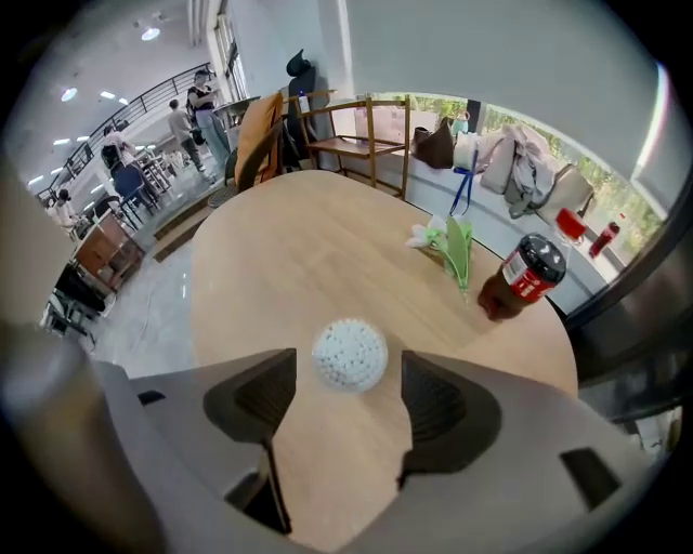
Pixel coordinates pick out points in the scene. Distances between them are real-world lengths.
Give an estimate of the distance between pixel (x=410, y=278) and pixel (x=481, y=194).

about 73.3 centimetres

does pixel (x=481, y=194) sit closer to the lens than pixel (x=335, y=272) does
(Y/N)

N

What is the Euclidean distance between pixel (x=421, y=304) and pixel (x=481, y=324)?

about 9.0 centimetres

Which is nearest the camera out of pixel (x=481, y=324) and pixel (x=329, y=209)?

pixel (x=481, y=324)

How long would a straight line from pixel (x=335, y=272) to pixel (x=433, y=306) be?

about 15.3 centimetres

